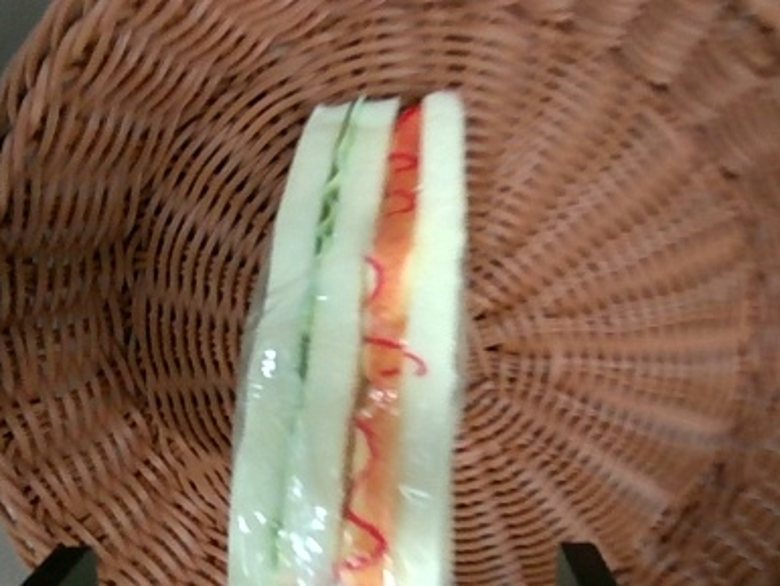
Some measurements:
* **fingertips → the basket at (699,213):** 0.155 m
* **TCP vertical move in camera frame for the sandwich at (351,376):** up
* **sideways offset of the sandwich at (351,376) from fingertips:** 0.006 m left
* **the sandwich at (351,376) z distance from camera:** 0.189 m
